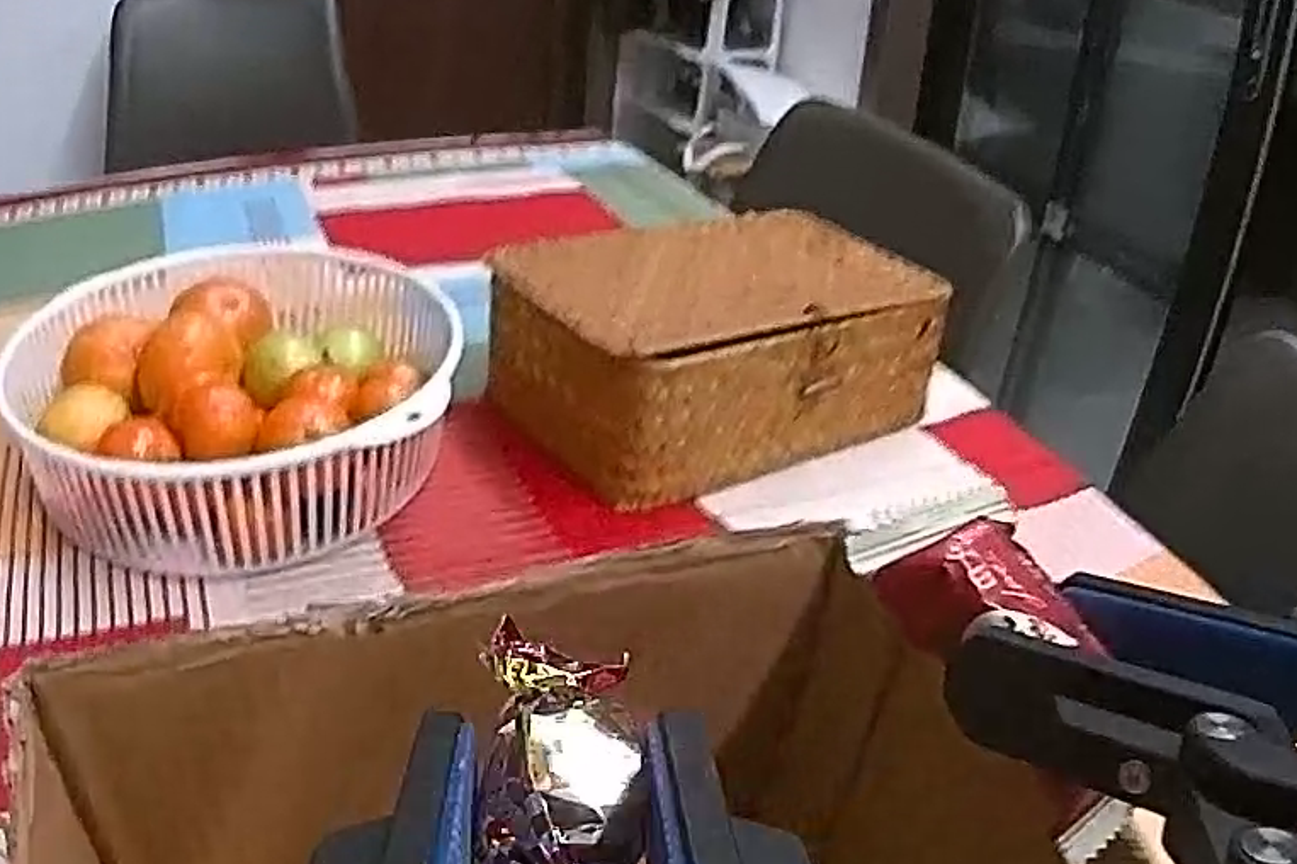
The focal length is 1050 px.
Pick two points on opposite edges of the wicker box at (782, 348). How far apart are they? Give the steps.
Real size ~ 28.2 cm
Endpoints: (488, 389), (943, 327)
Size in the image = sqrt((943 - 488)**2 + (389 - 327)**2) = 459 px
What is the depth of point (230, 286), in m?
0.62
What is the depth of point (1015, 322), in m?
1.77
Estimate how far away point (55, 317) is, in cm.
56.6
